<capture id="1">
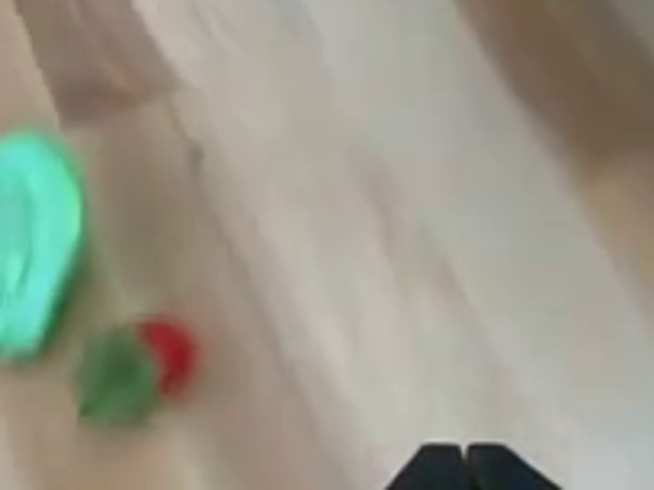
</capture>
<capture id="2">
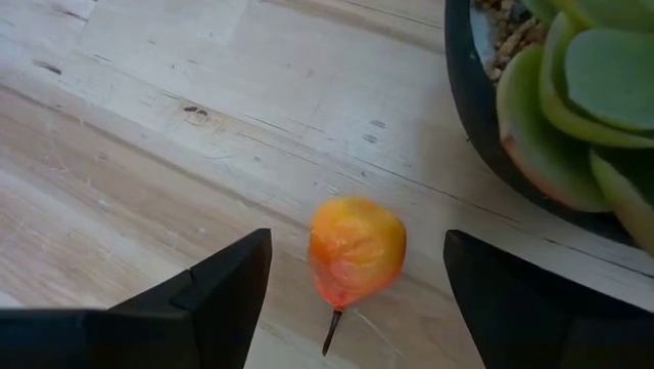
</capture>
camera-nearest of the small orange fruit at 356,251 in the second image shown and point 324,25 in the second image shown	The small orange fruit at 356,251 in the second image shown.
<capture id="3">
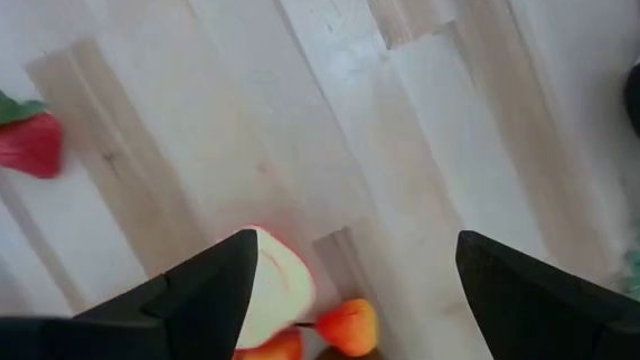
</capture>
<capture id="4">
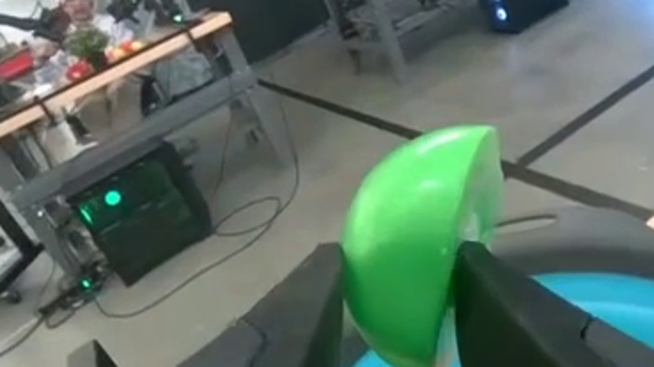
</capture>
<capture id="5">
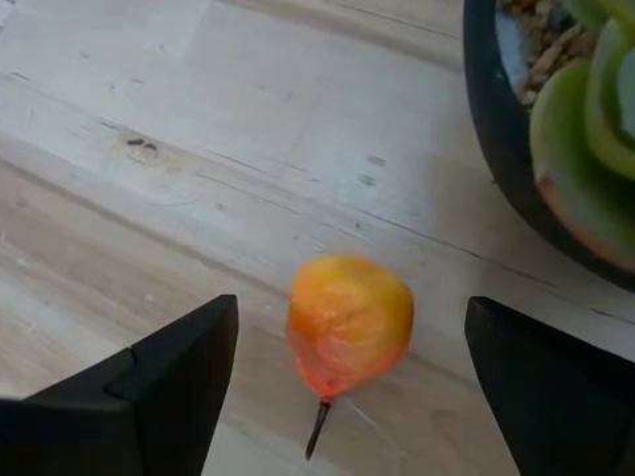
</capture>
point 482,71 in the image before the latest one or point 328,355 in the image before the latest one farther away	Point 482,71 in the image before the latest one.
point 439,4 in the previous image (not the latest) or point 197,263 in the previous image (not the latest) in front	Point 197,263 in the previous image (not the latest).
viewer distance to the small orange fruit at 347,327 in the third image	0.199 m.
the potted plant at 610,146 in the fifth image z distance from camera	0.051 m.
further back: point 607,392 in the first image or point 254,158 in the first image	Point 254,158 in the first image.
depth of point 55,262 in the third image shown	0.198 m.
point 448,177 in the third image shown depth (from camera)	0.219 m.
